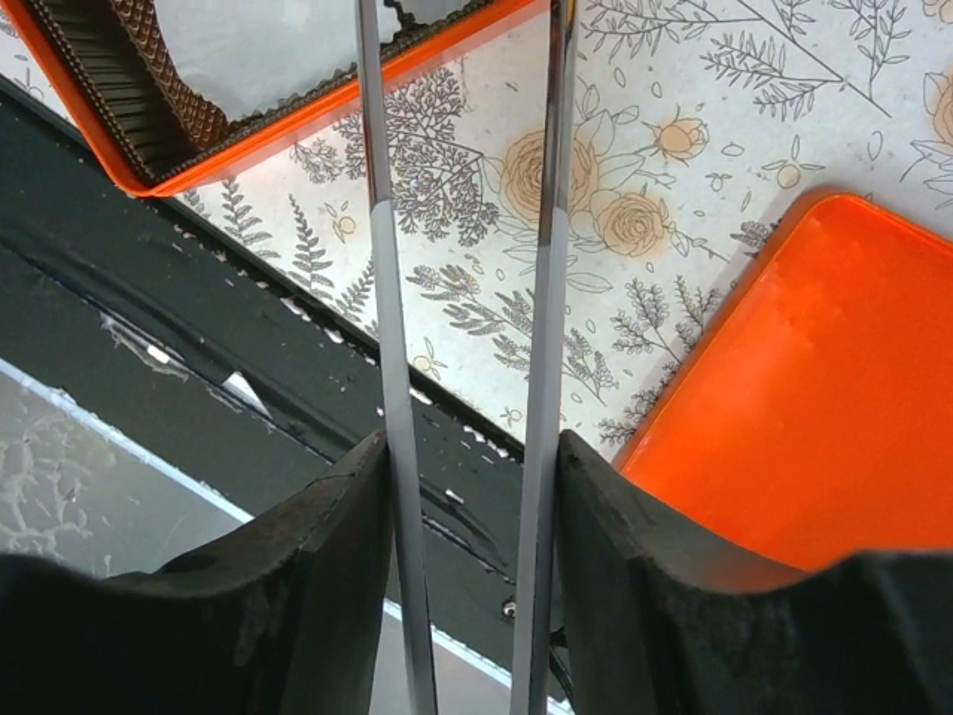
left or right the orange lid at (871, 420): Right
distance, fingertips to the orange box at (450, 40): 135 mm
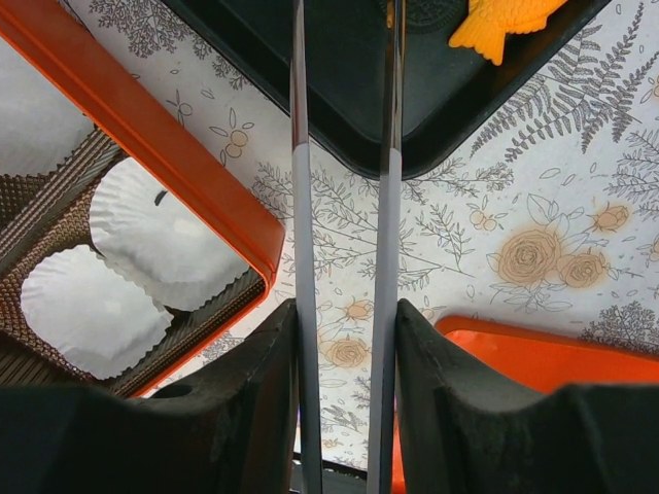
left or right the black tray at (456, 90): Right
